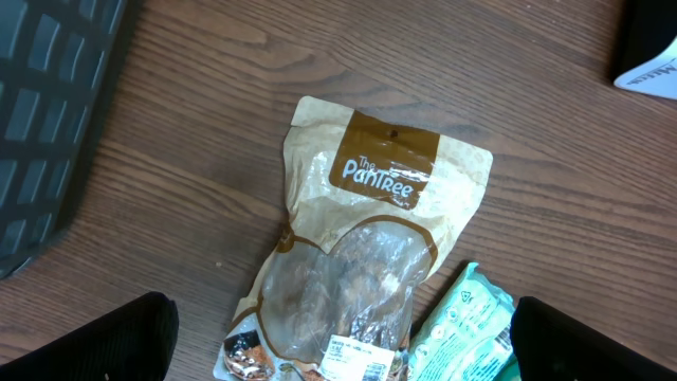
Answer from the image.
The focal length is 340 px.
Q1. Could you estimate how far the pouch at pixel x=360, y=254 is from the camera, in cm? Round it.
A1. Approximately 25 cm.

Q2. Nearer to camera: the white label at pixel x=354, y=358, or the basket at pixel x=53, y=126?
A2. The basket.

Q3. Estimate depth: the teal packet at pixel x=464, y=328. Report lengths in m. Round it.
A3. Approximately 0.27 m.

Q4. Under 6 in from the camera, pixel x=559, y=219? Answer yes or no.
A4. No.

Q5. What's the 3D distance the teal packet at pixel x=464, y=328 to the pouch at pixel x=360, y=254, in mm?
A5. Approximately 108 mm.

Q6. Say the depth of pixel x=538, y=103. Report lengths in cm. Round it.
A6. Approximately 29 cm.

